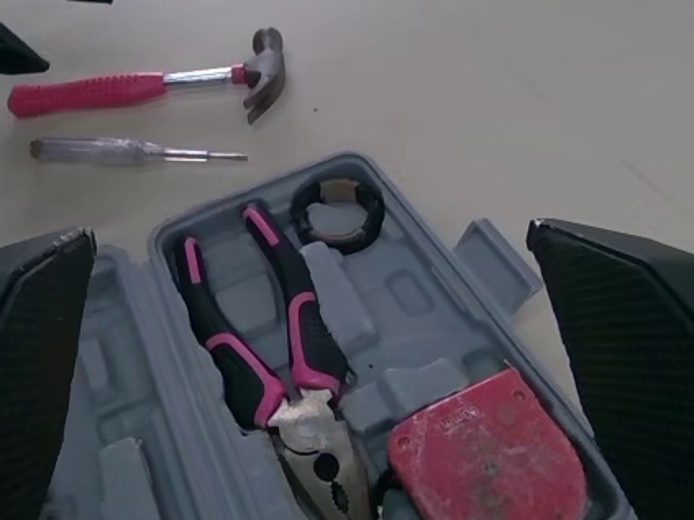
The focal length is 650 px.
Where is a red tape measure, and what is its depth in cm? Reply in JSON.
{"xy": [486, 484], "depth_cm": 21.8}
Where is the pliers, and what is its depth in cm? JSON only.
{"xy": [310, 335], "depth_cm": 26.1}
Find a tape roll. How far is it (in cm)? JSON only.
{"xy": [338, 205], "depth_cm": 32.4}
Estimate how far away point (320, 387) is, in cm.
24.8
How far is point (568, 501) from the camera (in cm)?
21.1
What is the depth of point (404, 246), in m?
0.298
